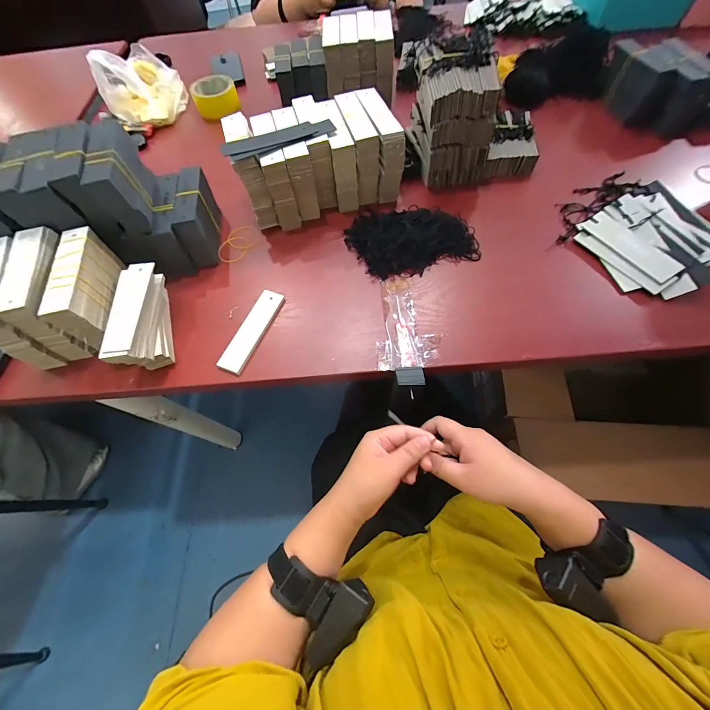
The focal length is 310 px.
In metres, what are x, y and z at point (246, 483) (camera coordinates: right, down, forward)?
(-0.396, 0.468, 1.128)

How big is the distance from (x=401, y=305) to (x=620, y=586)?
361 mm

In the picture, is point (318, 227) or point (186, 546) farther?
point (186, 546)

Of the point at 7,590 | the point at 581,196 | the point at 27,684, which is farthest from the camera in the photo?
the point at 7,590

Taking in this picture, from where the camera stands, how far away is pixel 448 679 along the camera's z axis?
0.635ft

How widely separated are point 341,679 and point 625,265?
0.56 m

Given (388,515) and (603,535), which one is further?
(388,515)

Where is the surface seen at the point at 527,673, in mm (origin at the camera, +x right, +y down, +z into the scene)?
(111, 206, 200)

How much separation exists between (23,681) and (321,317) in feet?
4.51

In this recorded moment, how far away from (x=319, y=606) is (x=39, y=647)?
4.036 feet

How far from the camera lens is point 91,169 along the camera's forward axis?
36.3cm

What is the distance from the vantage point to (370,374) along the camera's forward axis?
384 mm

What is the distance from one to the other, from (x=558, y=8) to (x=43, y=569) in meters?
2.61

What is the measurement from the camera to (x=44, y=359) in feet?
1.31

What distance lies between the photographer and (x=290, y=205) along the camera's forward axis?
479 mm

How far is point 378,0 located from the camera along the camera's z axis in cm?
108.7

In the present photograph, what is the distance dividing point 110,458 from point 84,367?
98.7 cm

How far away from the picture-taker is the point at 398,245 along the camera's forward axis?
437mm

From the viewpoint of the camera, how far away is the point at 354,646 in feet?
0.80

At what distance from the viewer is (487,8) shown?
2.916 ft

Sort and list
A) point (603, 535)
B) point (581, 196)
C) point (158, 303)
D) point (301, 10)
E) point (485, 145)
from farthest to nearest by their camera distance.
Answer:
point (301, 10) → point (581, 196) → point (485, 145) → point (158, 303) → point (603, 535)

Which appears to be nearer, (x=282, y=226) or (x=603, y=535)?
(x=603, y=535)

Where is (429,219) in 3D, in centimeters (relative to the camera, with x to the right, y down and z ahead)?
(10.8, -19.6, 44.7)
